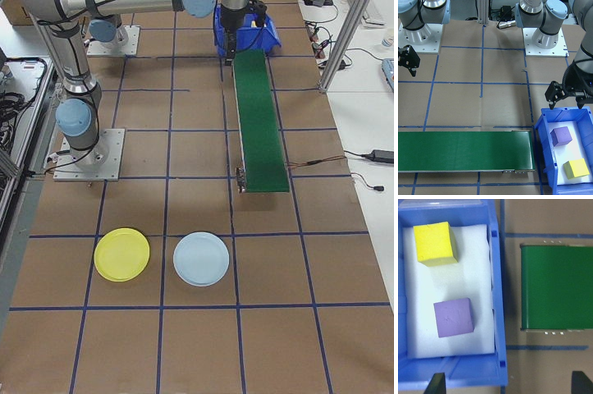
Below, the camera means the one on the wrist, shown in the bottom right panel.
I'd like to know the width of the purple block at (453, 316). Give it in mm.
I'd estimate 65 mm.

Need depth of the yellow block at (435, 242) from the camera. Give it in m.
Approximately 0.364 m.

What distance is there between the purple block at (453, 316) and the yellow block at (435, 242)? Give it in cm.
Straight line: 13.5 cm.

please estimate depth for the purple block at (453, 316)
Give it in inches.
The camera is 14.4 in from the purple block at (453, 316).

